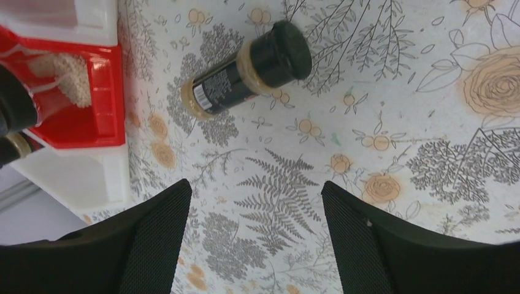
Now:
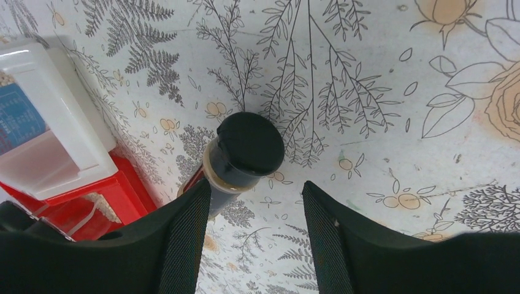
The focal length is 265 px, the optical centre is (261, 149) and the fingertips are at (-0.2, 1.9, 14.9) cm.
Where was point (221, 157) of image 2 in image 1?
[266, 48]
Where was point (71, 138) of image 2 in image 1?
out of view
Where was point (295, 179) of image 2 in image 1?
[298, 104]
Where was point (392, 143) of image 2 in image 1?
[393, 89]
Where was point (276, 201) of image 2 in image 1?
[268, 123]
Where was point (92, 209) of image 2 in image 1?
[58, 80]
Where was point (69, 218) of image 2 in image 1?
[33, 76]
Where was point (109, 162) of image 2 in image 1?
[113, 31]
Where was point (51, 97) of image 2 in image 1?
out of view
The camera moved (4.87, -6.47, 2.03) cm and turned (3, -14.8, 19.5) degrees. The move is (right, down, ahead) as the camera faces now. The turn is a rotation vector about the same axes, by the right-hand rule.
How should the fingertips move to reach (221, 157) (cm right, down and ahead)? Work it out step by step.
Match in image 1: (266, 48)
Lens distortion: small
With the camera's turn undone = (266, 48) rotated by (-3, 14.8, -19.5) degrees = (302, 54)
Parallax in y = 54 - 157 = -103 px
Pixels from centre = 54 - 149 = -95 px
Depth = (focal length × move down - pixels from centre × move ahead) / parallax = (265 × (-6.47) - (-95) × 2.03) / (-103) = (-1714.55 - (-192.85)) / (-103) = -1521.7 / (-103) = 14.8 cm
Right of the camera = (x - centre x) × depth / focal length = (221 - 261) × 14.8 / 265 = -2.2 cm
Down from the camera = (y - centre y) × depth / focal length = (157 - 149) × 14.8 / 265 = 0.4 cm
Offset = (right, down, depth) - fingertips = (-2.2, 0.4, 14.8) - (-0.2, 1.9, 14.9) = (-2.0, -1.5, -0.1) cm
Is that point where the fingertips would close? maybe
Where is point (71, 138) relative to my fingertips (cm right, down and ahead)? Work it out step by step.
Match in image 1: out of view, so can't triangulate
Depth by eye ≈ 22.1 cm
Right of the camera ≈ -16.1 cm
Down from the camera ≈ -0.9 cm
Offset = (right, down, depth) - fingertips = (-16.1, -0.9, 22.1) - (-0.2, 1.9, 14.9) = (-15.9, -2.8, 7.2) cm
Is that point where the fingertips would close? no
